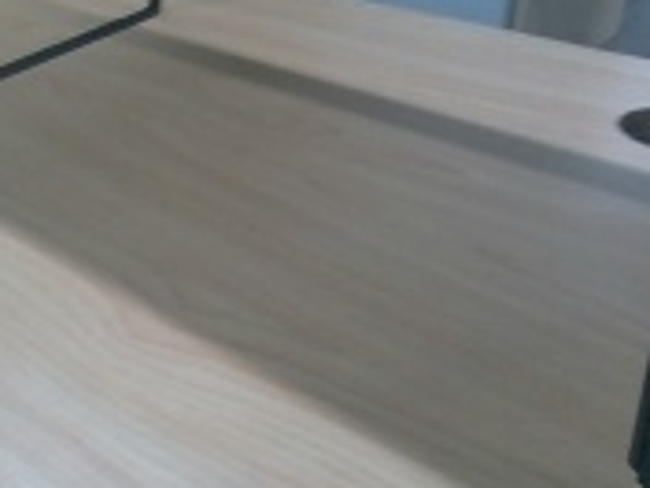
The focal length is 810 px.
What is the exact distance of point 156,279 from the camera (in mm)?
421

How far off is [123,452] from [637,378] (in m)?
0.223

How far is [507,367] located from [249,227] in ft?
0.549

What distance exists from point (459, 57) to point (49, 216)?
369mm

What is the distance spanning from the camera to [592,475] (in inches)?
12.80

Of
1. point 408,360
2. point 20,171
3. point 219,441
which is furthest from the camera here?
point 20,171

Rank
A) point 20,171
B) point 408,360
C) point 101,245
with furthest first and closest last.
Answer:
point 20,171 → point 101,245 → point 408,360

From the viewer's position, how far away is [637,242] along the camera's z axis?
18.20 inches

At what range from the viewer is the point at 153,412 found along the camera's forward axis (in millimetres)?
341

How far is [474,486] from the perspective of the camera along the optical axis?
31.8cm

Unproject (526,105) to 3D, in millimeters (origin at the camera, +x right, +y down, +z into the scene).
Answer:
(140, -98, 604)

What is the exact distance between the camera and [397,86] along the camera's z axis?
24.96 inches

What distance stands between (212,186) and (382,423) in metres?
0.217

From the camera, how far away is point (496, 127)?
574mm

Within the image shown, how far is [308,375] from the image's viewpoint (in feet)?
1.196

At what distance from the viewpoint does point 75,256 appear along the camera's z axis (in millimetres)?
436

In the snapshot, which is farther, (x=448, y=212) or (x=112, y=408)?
(x=448, y=212)

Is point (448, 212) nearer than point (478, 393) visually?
No

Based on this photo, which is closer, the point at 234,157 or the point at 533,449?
the point at 533,449

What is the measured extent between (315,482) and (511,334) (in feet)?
0.427

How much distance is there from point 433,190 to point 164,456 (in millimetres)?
254

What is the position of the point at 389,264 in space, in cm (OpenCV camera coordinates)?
(3.3, 1.1, 43.9)

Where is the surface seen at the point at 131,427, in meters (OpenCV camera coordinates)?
(-0.082, 0.078, 0.333)
